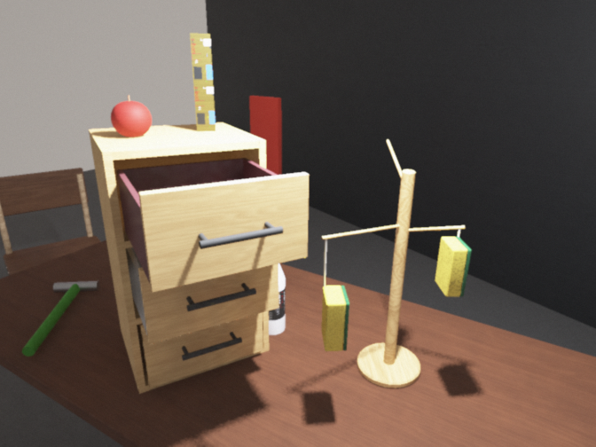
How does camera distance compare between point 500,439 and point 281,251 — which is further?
point 500,439

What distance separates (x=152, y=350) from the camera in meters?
0.831

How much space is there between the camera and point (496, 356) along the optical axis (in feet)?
3.144

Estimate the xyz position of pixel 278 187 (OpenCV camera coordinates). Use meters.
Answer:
(-0.029, -0.052, 0.630)

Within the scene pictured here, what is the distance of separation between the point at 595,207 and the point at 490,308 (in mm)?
839

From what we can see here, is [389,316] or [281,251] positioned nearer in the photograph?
[281,251]

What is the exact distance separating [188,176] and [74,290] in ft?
1.993

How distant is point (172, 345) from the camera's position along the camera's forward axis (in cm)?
84.8

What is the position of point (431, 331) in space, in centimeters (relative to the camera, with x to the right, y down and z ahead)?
(32.9, 26.6, 105.1)

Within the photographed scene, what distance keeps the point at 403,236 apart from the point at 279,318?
0.386 m

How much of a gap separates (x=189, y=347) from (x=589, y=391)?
816 millimetres

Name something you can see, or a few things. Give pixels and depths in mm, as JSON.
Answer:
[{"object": "hammer", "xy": [58, 311], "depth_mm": 1090}, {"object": "box", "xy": [203, 82], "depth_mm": 859}, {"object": "sponge", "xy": [334, 317], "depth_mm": 706}]

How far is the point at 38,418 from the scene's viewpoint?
1.869 m

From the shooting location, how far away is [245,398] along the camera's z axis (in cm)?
84.6

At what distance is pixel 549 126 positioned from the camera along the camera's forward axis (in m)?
2.431

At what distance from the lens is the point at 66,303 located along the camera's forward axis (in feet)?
3.716

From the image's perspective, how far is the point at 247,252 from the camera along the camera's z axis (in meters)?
0.641
